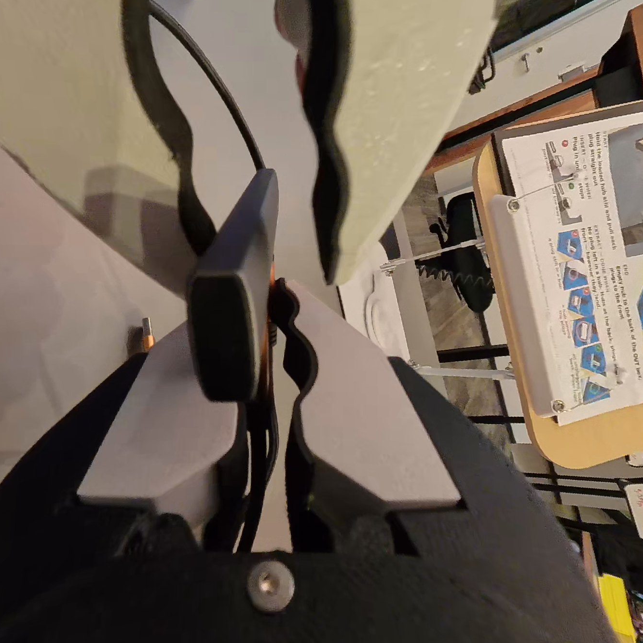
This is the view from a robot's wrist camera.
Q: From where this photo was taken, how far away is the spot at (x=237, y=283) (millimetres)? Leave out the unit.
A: 52
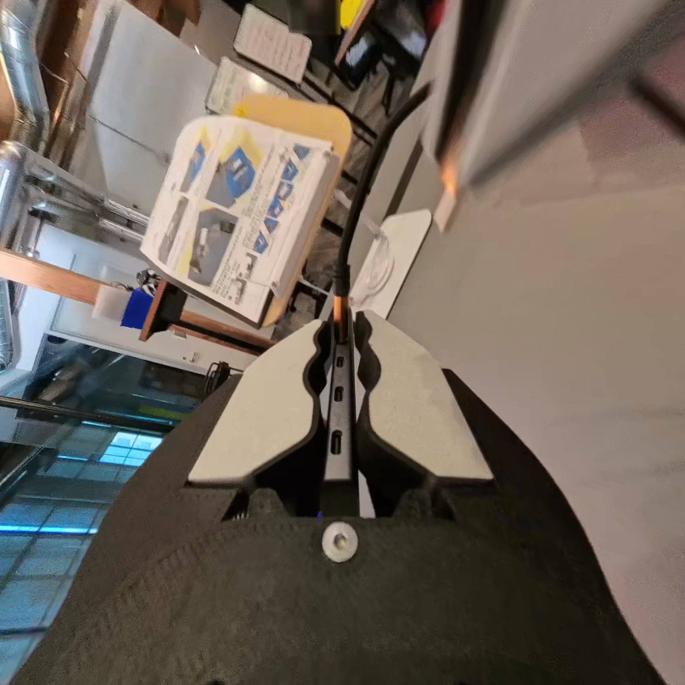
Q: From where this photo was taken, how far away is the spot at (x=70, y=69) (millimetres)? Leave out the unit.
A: 2711
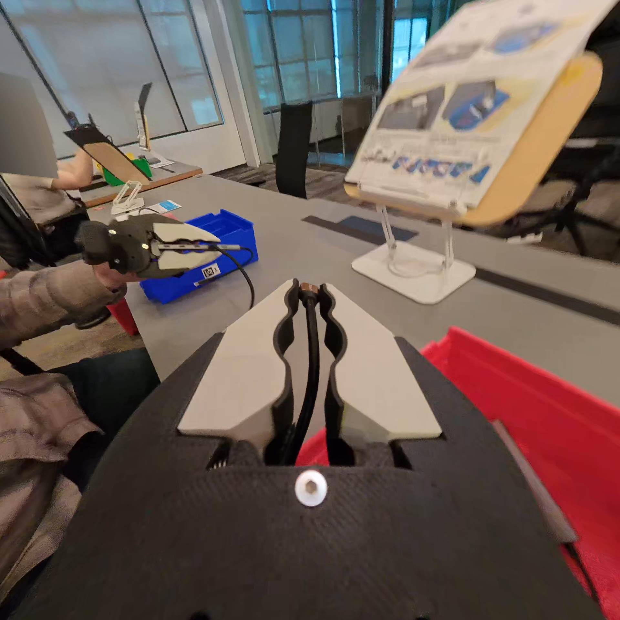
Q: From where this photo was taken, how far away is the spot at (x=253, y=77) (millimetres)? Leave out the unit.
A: 4448
